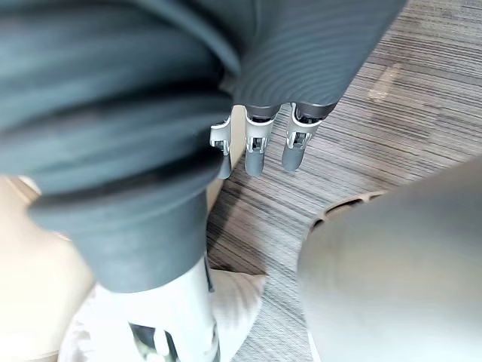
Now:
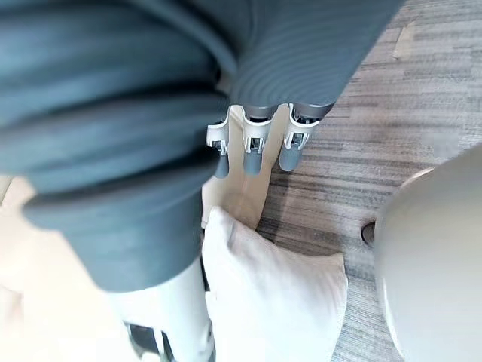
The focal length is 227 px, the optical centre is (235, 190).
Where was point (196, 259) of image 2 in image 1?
on the gripper
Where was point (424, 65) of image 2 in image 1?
[390, 115]
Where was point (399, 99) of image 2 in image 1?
[357, 143]
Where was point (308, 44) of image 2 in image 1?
on the gripper
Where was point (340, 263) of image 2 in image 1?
[262, 282]
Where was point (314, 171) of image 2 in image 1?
[263, 191]
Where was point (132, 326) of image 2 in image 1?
on the gripper
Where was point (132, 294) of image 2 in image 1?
on the gripper
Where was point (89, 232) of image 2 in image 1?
on the gripper
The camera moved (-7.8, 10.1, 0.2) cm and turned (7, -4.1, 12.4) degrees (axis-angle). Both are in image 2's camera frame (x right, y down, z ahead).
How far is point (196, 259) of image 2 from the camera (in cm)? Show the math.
Same point in image 1: it moves with the camera, so can't triangulate
Depth ≈ 8.0 cm
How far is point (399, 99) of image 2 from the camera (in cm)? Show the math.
Same point in image 1: (357, 143)
Lens distortion: small
Without the rotation = (357, 143) rotated by (-7, 4.1, -12.4) degrees = (365, 143)
Parallax in y = 143 - 99 = 44 px
Pixels from centre = 143 - 190 = -47 px
Depth = (focal length · move down - pixels from centre · move ahead) / parallax = (227 · 10.1 - (-47) · 0.2) / 44 = (2292.7 - (-9.4)) / 44 = 2302.1 / 44 = 52.3 cm
